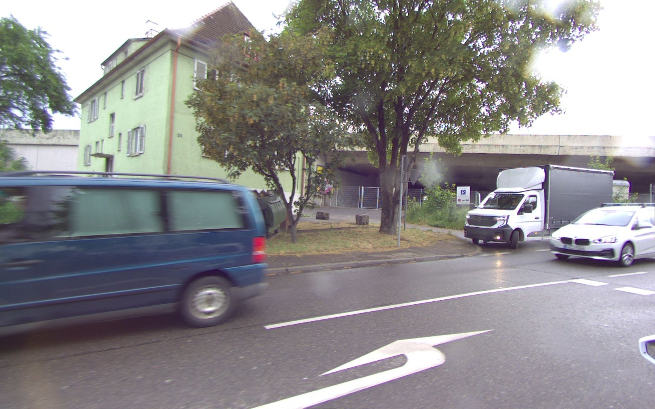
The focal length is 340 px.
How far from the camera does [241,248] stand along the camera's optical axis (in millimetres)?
4504

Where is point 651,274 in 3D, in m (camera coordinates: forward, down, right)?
(7.45, 1.44, 7.13)

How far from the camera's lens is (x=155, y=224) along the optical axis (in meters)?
4.05

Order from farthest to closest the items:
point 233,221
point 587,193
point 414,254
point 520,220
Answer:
point 587,193 → point 520,220 → point 414,254 → point 233,221

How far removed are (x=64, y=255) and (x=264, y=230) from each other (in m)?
2.21

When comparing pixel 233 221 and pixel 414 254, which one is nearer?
pixel 233 221

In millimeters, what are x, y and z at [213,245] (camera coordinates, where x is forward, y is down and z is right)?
(4305, 479, -1497)

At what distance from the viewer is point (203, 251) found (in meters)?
4.27

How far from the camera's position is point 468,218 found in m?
13.6

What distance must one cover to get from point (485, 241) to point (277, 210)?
11301 mm

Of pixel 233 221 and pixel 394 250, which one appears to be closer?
pixel 233 221

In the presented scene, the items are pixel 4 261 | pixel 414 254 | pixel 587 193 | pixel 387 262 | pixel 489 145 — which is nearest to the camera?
pixel 4 261

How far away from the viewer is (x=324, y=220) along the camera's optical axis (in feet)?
53.2

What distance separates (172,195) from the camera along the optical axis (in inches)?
166

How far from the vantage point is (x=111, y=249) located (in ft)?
12.5

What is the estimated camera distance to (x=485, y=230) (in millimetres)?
13041

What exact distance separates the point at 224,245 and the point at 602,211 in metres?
12.6

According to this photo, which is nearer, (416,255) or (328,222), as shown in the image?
(416,255)

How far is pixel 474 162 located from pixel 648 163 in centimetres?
1526

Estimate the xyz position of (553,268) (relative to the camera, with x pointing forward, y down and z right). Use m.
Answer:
(8.15, 1.43, 5.42)

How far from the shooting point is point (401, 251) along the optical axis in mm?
10224

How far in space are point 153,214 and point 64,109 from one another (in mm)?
11016

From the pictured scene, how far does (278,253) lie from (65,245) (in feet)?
8.02
